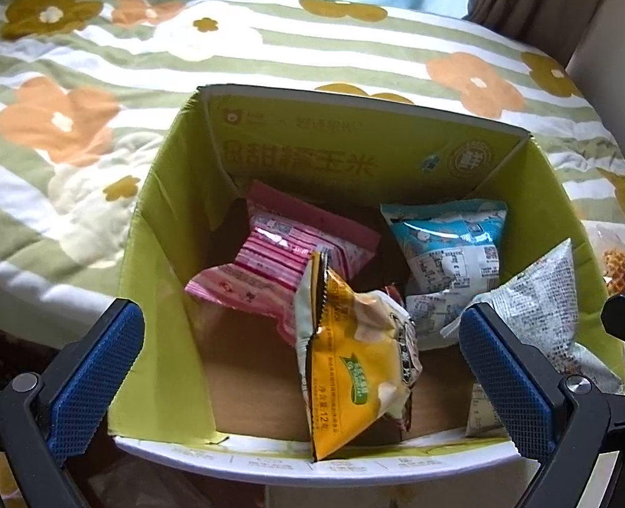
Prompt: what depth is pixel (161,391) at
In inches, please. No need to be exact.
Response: Approx. 7 in

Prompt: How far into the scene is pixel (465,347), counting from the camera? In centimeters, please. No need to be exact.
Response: Approx. 11 cm

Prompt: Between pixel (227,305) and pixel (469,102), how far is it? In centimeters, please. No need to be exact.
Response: Approx. 82 cm

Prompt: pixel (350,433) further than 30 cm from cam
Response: Nope

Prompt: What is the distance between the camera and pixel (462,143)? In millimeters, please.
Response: Approx. 304 mm

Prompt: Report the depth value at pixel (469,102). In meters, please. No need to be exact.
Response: Approx. 0.82 m

